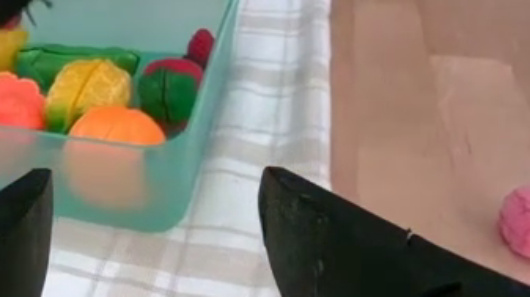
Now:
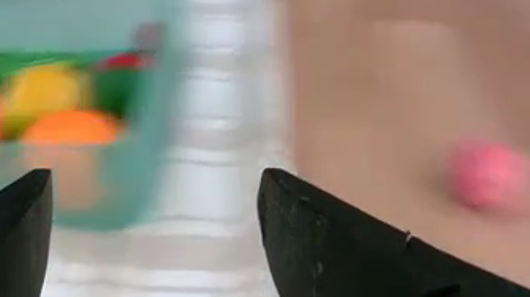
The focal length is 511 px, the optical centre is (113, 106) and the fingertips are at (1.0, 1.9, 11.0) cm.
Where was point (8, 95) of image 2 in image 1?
[56, 86]
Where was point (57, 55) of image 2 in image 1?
[109, 52]
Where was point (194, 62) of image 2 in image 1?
[244, 74]
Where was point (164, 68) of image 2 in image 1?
[214, 77]
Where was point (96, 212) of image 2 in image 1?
[133, 214]
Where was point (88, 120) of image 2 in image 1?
[134, 120]
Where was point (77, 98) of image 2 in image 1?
[126, 96]
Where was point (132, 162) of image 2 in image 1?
[173, 167]
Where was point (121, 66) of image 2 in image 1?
[171, 70]
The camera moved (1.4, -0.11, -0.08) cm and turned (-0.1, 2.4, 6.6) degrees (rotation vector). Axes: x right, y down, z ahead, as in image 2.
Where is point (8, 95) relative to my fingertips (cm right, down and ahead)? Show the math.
Same point in image 1: (56, 86)
Lens distortion: small
Without the rotation = (56, 86) rotated by (0.1, -2.4, -6.6) degrees = (32, 93)
Parallax in x = 32 − 8 = 24 px
Pixels from centre = 32 − 113 = -81 px
Depth = (focal length × move right − pixels from centre × move ahead) / parallax = (511 × 1.4 − (-81) × (-0.08)) / 24 = (715.4 − 6.48) / 24 = 708.92 / 24 = 29.5 cm
Right of the camera = (x − centre x) × depth / focal length = (8 − 113) × 29.5 / 511 = -6.1 cm
Down from the camera = (y − centre y) × depth / focal length = (95 − 106) × 29.5 / 511 = -0.6 cm
From the fingertips = (right, down, depth) − fingertips = (-6.1, -0.6, 29.5) − (1.0, 1.9, 11.0) = (-7.1, -2.5, 18.5) cm
If I closed now, would that point be between the fingertips? no
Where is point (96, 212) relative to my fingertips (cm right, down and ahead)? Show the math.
Same point in image 1: (133, 214)
Lens distortion: small
Without the rotation = (133, 214) rotated by (0.1, -2.4, -6.6) degrees = (124, 211)
Parallax in x = 124 − 96 = 28 px
Pixels from centre = 124 − 113 = 11 px
Depth = (focal length × move right − pixels from centre × move ahead) / parallax = (511 × 1.4 − 11 × (-0.08)) / 28 = (715.4 − (-0.88)) / 28 = 716.28 / 28 = 25.6 cm
Right of the camera = (x − centre x) × depth / focal length = (96 − 113) × 25.6 / 511 = -0.9 cm
Down from the camera = (y − centre y) × depth / focal length = (212 − 106) × 25.6 / 511 = 5.3 cm
From the fingertips = (right, down, depth) − fingertips = (-0.9, 5.3, 25.6) − (1.0, 1.9, 11.0) = (-1.9, 3.4, 14.6) cm
If I closed now, would that point be between the fingertips? no
